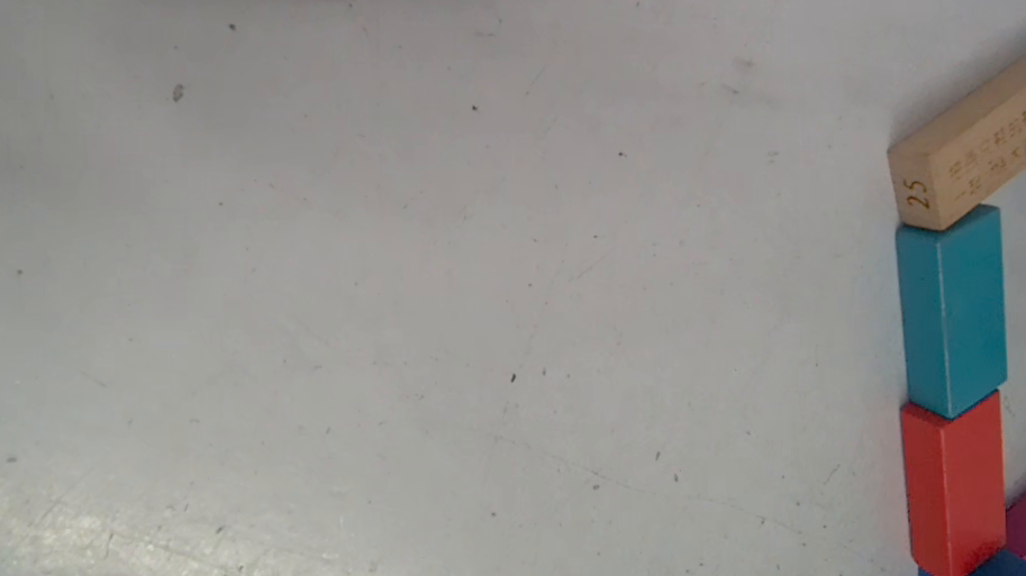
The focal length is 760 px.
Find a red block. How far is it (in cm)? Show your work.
Pixel: (953, 451)
Endpoints: (907, 494), (1003, 485)
Size in the image = √((1003 - 907)² + (494 - 485)²) = 96 px
Actual size ≈ 3.4 cm
Depth = focal length · actual size / size in the image = 760 · 3.4 / 96 = 26.9 cm
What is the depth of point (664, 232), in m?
0.207
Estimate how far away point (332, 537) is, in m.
0.182
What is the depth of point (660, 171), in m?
0.203
